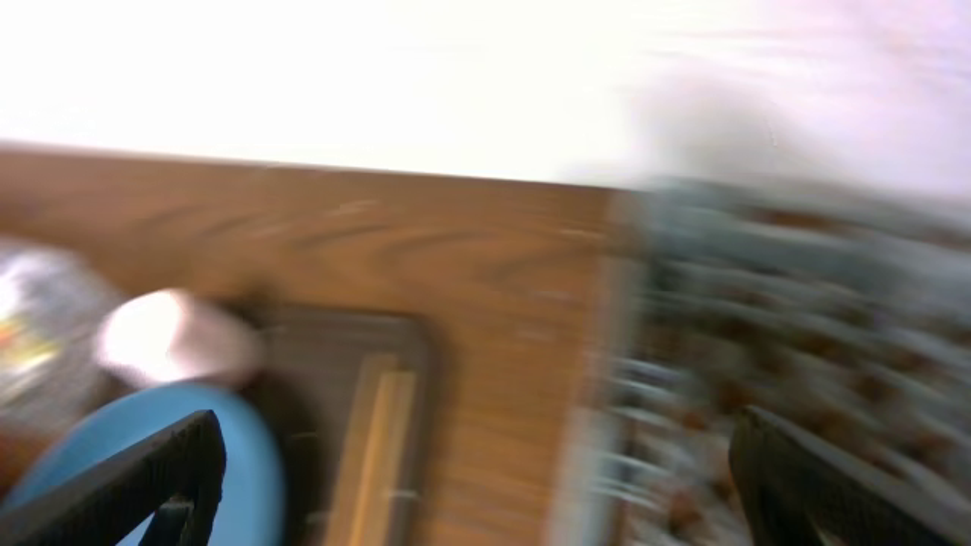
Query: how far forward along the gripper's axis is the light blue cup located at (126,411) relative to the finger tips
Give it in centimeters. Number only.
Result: 21.7
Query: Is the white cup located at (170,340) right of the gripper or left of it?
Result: left
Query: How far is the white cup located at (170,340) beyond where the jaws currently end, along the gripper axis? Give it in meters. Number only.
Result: 0.228
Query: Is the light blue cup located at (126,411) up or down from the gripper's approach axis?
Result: down
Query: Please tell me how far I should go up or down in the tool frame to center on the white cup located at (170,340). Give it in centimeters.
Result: down 12.2
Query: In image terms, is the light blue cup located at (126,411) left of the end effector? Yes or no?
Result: Yes
